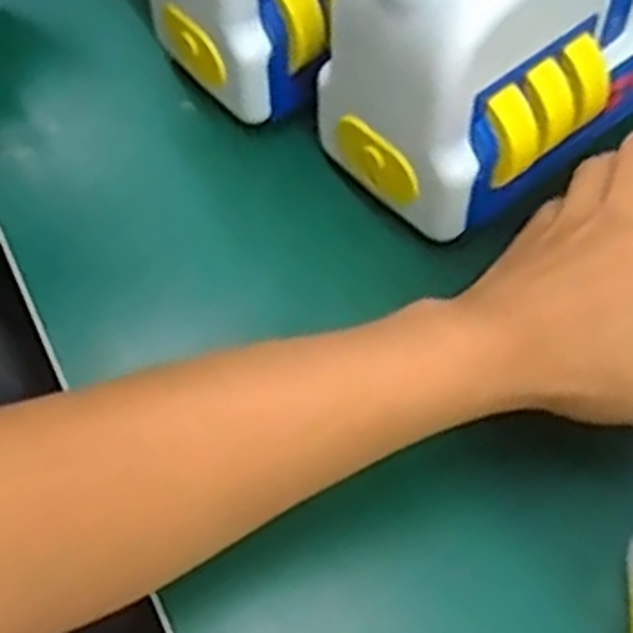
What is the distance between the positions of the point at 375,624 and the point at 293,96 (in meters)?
0.271

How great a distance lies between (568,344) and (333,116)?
17.3 centimetres

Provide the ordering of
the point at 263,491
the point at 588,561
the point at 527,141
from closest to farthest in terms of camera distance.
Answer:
the point at 263,491 → the point at 588,561 → the point at 527,141

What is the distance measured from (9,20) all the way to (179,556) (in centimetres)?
37.7

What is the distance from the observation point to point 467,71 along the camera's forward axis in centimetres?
40.3

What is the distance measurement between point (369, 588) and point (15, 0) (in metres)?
0.402

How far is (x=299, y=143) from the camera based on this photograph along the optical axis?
0.561m

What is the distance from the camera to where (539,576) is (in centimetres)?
41.3

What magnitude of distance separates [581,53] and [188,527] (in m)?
0.268

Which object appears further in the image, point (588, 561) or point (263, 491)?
point (588, 561)

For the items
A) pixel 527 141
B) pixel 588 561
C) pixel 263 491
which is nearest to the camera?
pixel 263 491

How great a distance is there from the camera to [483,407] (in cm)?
38.1

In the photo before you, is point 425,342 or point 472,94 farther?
point 472,94

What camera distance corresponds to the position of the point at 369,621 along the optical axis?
0.435 meters

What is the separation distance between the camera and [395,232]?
21.52 inches

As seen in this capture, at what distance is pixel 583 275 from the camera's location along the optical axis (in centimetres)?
38.9

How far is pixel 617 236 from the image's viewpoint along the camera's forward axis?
399mm

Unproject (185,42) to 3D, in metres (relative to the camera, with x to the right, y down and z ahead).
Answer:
(-0.068, -0.142, 0.522)

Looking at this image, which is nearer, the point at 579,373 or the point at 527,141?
the point at 579,373

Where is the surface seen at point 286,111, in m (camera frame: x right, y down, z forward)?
(-0.016, -0.110, 0.538)

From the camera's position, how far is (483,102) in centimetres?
43.2

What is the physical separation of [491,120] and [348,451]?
165 millimetres

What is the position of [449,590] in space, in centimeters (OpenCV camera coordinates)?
(5.7, 11.7, 42.6)
